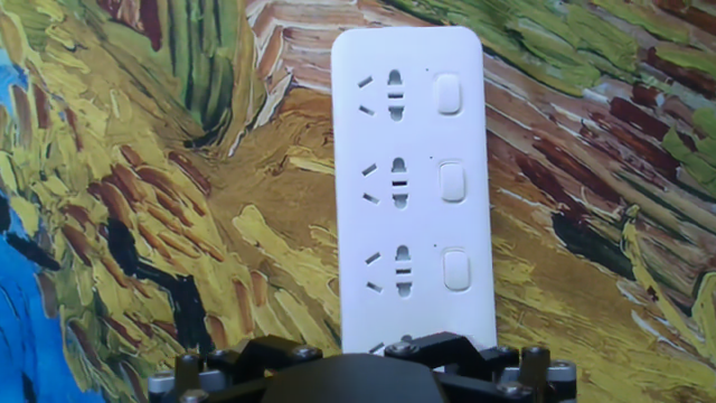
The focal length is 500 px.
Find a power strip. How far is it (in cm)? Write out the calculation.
Location: (406, 74)
Opposite edges: (336, 192), (486, 185)
Size in the image = √((486 - 336)² + (192 - 185)²) = 150 px
Physical size ≈ 7.1 cm
Distance = focal length · physical size / size in the image = 500 · 7.1 / 150 = 23.7 cm
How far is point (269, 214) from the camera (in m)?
0.262
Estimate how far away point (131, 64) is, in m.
0.260
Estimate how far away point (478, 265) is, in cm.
24.0
